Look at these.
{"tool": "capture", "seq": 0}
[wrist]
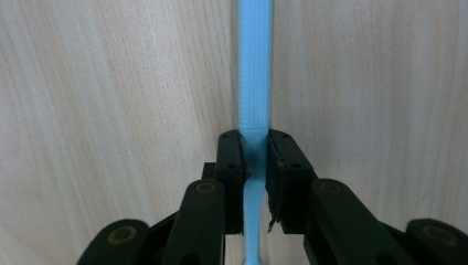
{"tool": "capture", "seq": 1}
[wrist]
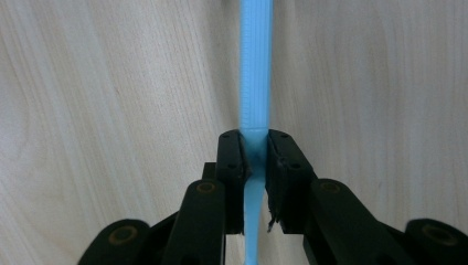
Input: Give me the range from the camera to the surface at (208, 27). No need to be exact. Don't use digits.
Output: Twelve centimetres.
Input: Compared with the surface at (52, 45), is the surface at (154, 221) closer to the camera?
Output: No.
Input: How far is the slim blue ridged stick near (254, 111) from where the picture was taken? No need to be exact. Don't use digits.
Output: Eight centimetres.
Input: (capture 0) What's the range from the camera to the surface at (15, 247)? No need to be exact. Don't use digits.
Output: Thirteen centimetres.
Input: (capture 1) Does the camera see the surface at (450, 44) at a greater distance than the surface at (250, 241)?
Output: Yes.
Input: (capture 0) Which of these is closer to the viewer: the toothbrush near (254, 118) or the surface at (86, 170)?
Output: The toothbrush near (254, 118).
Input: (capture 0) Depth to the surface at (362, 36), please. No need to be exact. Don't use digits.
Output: Ten centimetres.
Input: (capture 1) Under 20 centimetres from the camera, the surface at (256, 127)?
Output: Yes.
